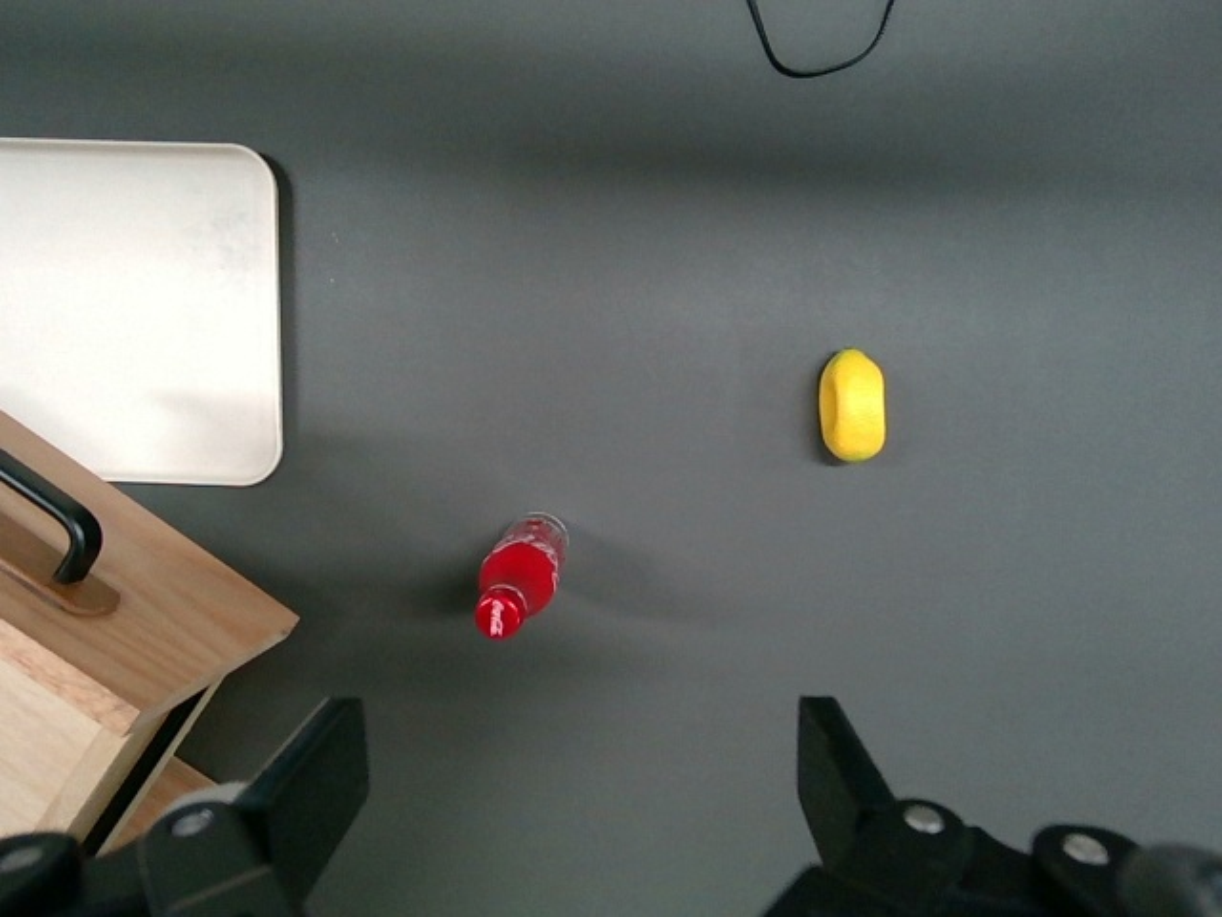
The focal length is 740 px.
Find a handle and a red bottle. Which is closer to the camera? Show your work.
Handle: at (83, 526), depth ~ 33.3 cm
Red bottle: at (520, 574), depth ~ 46.2 cm
Compare the depths: 33.3 < 46.2
Closer: handle
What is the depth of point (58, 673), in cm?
30.4
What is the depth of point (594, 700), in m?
0.624
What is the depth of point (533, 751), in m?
0.630
